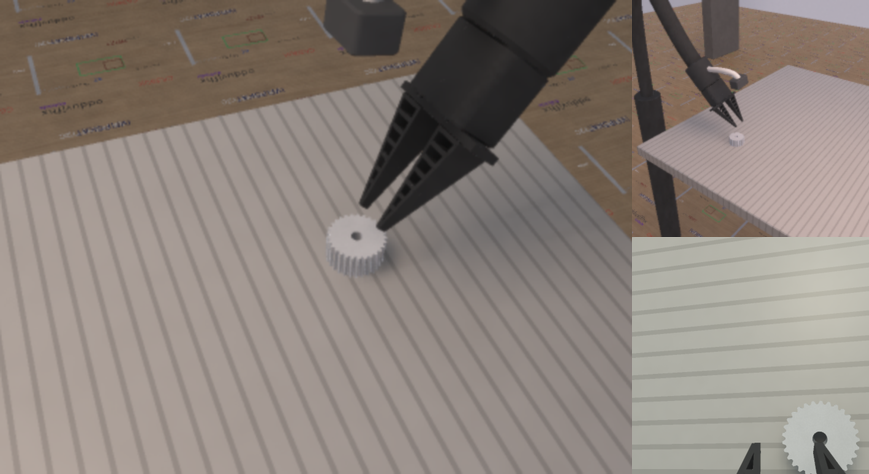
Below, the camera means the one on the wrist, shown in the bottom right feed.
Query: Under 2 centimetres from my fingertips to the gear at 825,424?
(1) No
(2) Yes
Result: 1
